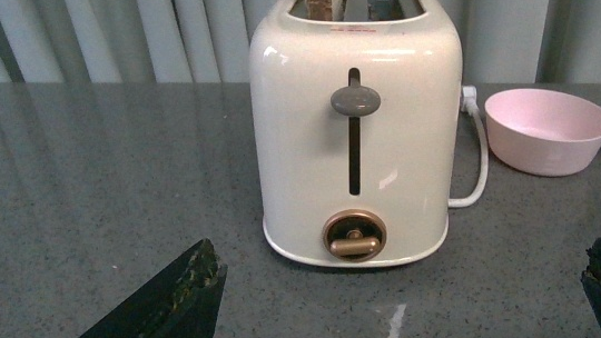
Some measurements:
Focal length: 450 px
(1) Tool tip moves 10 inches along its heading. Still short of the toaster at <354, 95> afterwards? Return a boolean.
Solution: false
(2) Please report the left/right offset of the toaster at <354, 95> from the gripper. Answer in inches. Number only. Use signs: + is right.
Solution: -0.4
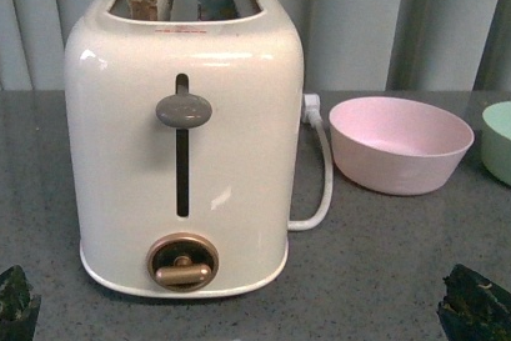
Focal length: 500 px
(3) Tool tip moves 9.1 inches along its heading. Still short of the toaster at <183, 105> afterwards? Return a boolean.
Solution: false
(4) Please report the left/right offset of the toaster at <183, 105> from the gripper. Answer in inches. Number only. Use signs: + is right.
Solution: -0.4
